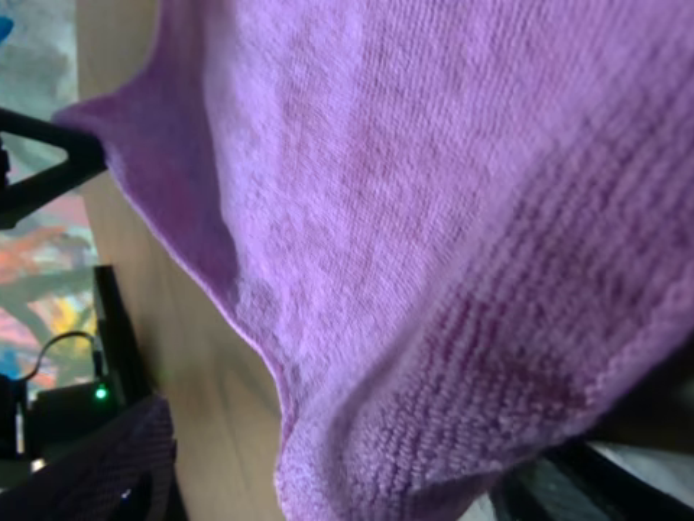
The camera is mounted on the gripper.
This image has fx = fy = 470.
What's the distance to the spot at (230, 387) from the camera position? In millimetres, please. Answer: Roughly 233mm from the viewpoint.
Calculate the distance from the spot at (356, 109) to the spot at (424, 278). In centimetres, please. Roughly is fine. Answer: They're about 5cm apart.
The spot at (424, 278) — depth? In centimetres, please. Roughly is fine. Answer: It's about 11cm away.
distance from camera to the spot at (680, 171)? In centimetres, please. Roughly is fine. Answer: It's roughly 6cm from the lens.
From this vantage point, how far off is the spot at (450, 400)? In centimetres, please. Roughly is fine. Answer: Approximately 8cm.
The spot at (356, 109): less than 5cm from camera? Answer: nope
